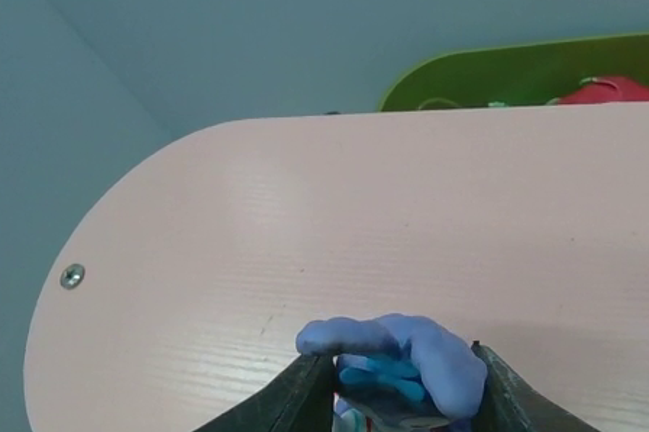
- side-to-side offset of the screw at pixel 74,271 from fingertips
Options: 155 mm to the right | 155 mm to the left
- 155 mm to the left
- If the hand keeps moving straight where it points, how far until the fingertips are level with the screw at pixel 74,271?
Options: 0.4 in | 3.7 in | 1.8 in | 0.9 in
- 3.7 in
